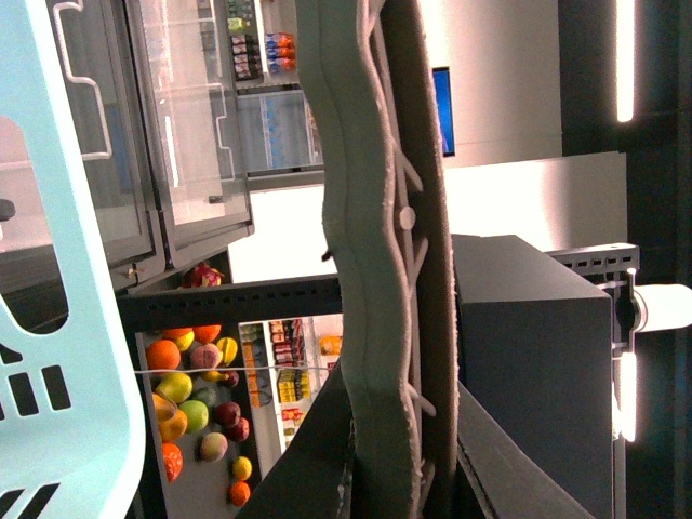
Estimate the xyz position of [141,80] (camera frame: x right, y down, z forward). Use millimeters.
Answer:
(-385, -347, 807)

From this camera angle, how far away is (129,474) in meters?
0.208

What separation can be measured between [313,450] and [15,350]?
0.755 feet

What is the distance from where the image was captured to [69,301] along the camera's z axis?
0.211m

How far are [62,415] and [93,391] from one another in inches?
0.94

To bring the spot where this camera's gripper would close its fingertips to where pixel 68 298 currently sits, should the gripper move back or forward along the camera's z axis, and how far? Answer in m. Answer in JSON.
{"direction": "forward", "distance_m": 0.109}

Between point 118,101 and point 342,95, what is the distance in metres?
0.834

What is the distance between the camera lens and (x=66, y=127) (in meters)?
0.205

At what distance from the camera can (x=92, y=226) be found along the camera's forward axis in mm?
214

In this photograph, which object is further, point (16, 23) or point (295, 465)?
point (16, 23)

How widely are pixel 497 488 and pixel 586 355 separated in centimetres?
32.0

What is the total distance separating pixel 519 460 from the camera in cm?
6.5

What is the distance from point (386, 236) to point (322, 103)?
0.024 meters

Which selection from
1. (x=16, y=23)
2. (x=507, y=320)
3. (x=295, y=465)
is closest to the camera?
(x=295, y=465)

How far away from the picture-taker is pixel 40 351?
0.219m

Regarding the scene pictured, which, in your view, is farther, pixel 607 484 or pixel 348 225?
pixel 607 484

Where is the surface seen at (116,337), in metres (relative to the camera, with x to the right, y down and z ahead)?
(-0.119, 0.038, 0.222)

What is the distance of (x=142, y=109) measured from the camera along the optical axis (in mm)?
808

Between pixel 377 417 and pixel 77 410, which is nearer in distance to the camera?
pixel 377 417

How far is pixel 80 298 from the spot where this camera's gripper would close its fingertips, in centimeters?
17.7

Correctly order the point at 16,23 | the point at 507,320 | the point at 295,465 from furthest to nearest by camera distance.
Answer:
the point at 507,320
the point at 16,23
the point at 295,465

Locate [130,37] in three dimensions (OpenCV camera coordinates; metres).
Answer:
(-0.401, -0.423, 0.797)

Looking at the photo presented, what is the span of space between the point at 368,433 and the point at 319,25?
63 mm

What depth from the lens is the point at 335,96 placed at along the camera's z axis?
0.217 feet

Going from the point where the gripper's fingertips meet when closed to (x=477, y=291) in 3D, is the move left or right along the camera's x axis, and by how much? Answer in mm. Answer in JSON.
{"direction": "right", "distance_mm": 106}

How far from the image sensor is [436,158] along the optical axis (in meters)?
0.068

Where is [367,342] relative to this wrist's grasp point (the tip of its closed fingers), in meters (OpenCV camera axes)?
(-0.006, -0.009, -0.035)
